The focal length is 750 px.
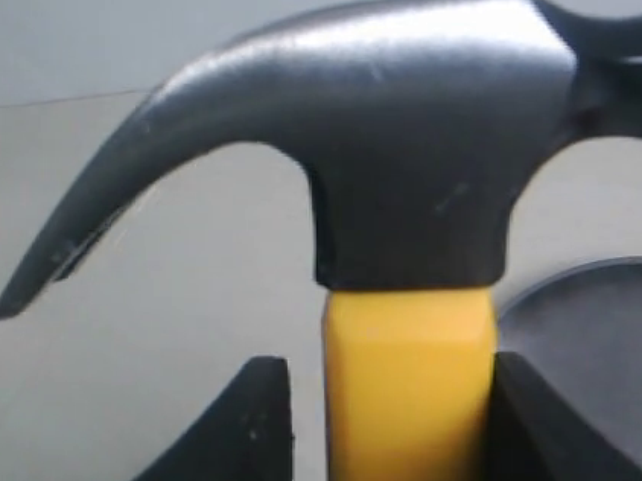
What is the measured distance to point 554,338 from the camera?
1.300 feet

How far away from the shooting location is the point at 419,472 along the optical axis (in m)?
0.105

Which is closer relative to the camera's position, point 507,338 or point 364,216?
point 364,216

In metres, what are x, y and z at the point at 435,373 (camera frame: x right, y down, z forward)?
(0.015, 0.018, 0.099)

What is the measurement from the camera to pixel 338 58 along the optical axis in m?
0.083

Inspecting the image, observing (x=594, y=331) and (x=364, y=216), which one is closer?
(x=364, y=216)

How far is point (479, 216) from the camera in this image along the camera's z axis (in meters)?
0.091

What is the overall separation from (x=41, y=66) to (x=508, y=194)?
109.0 centimetres

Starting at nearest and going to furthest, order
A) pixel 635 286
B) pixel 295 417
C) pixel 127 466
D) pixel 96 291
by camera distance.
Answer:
pixel 635 286 → pixel 295 417 → pixel 127 466 → pixel 96 291

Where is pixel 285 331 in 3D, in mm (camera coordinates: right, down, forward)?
(-26, 66, 559)

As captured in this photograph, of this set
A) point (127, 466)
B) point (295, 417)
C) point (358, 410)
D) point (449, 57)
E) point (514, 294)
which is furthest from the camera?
point (127, 466)

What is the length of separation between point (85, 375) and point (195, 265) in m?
0.140

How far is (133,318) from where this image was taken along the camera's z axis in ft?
2.327

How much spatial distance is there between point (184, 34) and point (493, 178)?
2.409ft

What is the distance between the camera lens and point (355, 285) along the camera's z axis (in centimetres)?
9.9

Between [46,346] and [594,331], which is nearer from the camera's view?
[594,331]

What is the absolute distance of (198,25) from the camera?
0.740 metres

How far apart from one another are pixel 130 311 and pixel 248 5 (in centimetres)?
30.1

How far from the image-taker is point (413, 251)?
0.312ft

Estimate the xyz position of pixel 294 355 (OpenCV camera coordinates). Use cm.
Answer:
(-1.8, 8.1, 53.9)

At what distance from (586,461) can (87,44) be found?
922 mm

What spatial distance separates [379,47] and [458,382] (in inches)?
1.80

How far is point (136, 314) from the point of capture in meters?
0.710
